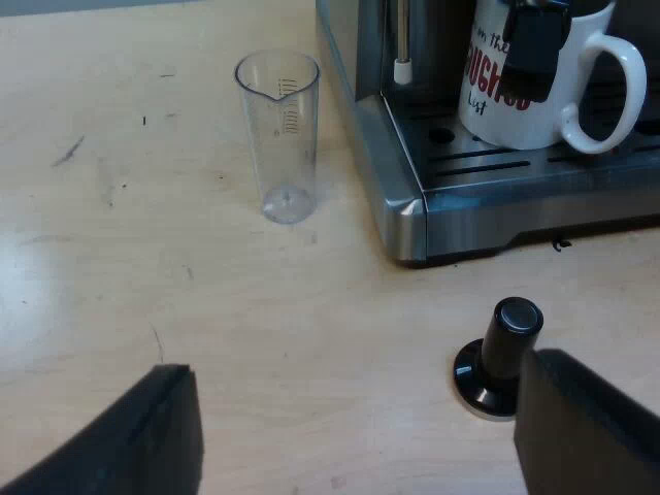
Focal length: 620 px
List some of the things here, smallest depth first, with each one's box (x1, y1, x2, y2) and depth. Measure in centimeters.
- black coffee tamper: [453, 297, 543, 420]; 34.8 cm
- silver espresso machine: [317, 0, 660, 265]; 39.5 cm
- clear plastic measuring cup: [235, 50, 320, 224]; 40.8 cm
- white mug: [459, 0, 647, 154]; 41.0 cm

